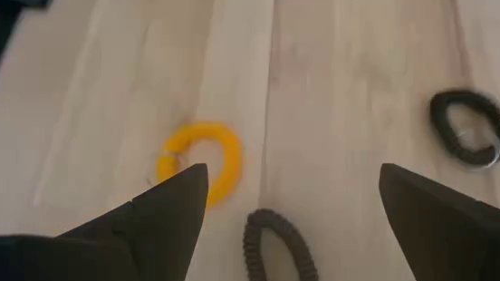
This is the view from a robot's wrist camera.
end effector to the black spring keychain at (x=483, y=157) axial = 0.062 m
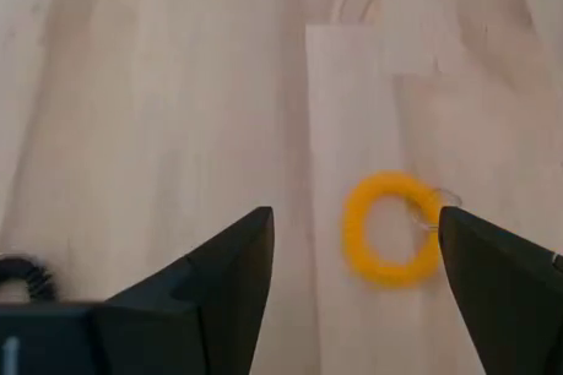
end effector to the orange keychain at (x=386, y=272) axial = 0.055 m
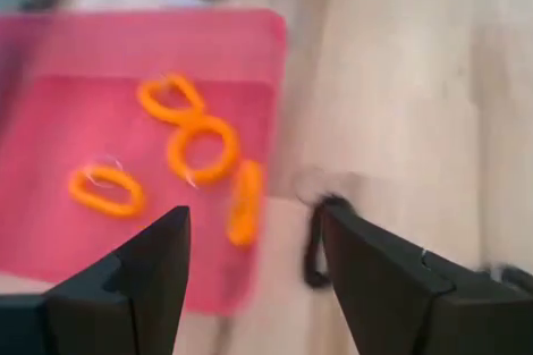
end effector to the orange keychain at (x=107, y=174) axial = 0.154 m
